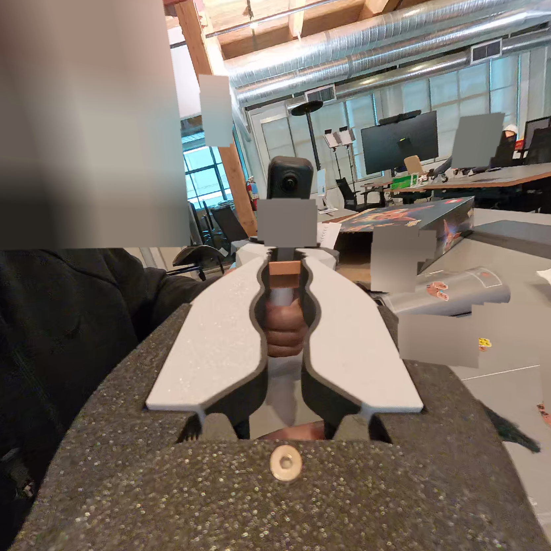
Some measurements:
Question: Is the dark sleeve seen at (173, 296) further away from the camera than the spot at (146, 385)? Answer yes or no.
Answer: Yes

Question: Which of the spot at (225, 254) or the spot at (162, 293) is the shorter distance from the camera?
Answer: The spot at (162, 293)

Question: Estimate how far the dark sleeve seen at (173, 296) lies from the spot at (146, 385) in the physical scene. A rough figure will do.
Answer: 0.38 m

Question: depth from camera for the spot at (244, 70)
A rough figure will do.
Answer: 4.13 m

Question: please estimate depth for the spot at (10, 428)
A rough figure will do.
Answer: 0.19 m

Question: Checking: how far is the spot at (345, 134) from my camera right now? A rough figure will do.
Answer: 4.93 m

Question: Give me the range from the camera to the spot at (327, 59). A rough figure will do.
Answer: 4.24 m

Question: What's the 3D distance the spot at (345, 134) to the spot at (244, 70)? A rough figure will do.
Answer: 2.01 m

